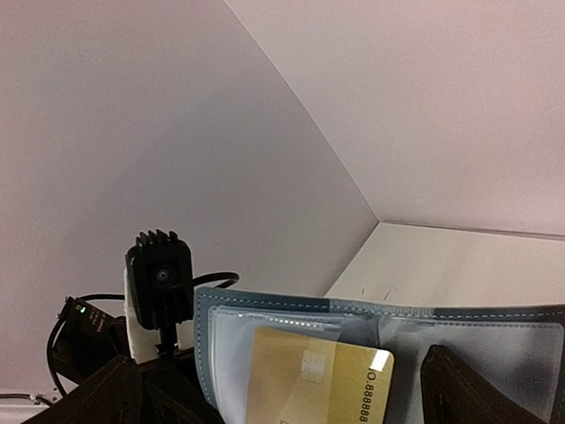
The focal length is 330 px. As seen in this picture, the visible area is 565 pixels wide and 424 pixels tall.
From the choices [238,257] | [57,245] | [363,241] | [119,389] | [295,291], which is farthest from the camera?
[363,241]

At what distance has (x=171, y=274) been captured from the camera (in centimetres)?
17.5

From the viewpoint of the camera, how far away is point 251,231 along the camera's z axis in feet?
2.147

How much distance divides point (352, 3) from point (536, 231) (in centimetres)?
51.4

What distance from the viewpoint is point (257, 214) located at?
66.2 cm

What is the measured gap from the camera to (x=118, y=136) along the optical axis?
512 mm

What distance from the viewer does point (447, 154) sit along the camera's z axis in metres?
0.535

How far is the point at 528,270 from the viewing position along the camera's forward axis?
0.439m

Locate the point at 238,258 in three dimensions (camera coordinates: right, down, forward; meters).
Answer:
(-0.088, 0.092, 0.641)

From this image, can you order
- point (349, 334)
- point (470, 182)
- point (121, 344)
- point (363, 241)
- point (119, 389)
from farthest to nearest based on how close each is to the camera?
point (363, 241) > point (470, 182) > point (121, 344) > point (349, 334) > point (119, 389)

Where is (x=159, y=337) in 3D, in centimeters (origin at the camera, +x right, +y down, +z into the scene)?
(-7.5, 7.7, 18.1)

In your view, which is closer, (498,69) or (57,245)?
(498,69)

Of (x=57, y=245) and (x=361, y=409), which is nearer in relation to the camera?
(x=361, y=409)

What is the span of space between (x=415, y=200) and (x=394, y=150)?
13.2cm

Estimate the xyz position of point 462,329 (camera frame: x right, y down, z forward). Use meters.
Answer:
(0.054, 0.035, 0.085)

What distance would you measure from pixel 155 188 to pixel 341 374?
1.724 feet

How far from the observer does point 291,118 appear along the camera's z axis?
2.303 feet

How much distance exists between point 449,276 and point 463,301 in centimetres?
6.9

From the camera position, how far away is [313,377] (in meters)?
0.100

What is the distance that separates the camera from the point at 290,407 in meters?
0.102

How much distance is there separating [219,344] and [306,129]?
2.140 ft

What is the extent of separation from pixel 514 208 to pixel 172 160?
2.071 ft

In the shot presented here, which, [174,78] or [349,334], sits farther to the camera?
[174,78]
